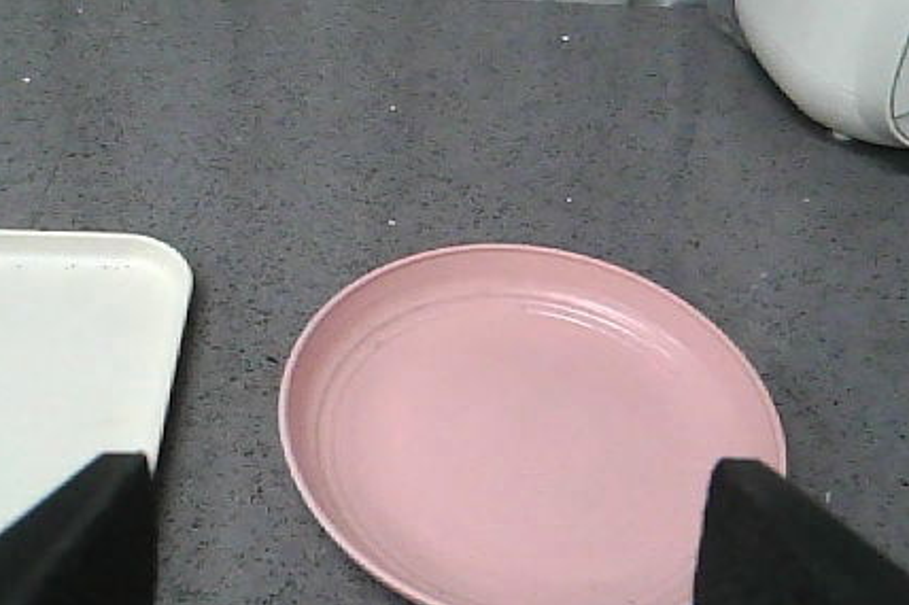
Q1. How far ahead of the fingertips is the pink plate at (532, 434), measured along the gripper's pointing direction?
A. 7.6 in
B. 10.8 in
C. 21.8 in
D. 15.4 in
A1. B

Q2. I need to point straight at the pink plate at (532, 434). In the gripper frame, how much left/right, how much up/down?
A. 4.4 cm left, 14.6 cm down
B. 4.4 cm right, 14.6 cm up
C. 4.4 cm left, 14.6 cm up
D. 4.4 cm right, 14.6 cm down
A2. D

